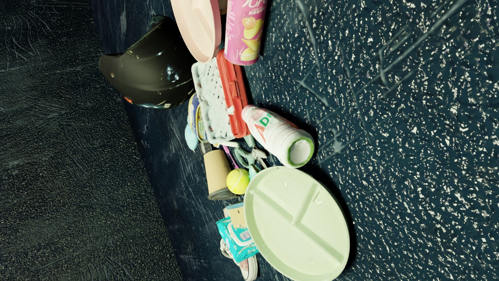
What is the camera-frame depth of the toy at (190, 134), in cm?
116.8
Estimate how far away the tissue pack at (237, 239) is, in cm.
96.7
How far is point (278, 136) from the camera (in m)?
0.64
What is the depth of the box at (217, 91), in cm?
82.0
